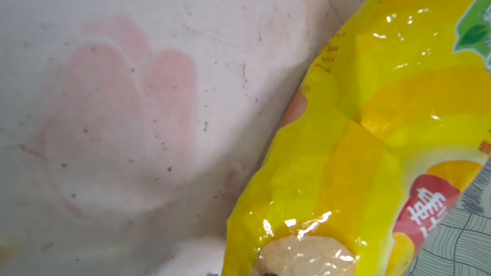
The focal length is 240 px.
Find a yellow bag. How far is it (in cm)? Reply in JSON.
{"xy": [366, 171], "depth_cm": 10.5}
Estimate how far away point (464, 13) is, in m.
0.110
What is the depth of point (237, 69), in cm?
10.6
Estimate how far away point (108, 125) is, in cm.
7.7
